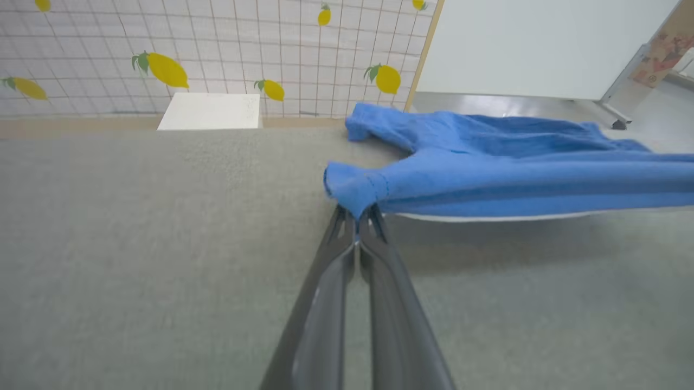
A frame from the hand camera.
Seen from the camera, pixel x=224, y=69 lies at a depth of 0.687 meters.
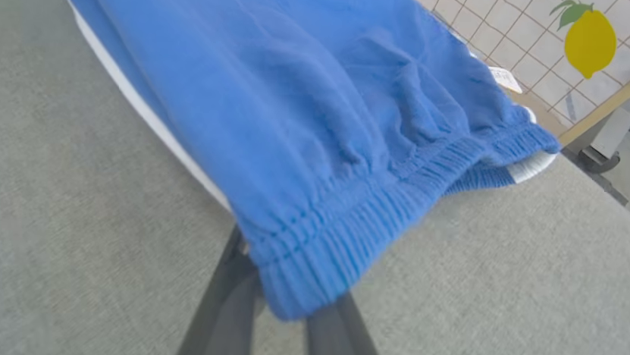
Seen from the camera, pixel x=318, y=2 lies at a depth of 0.248 meters.
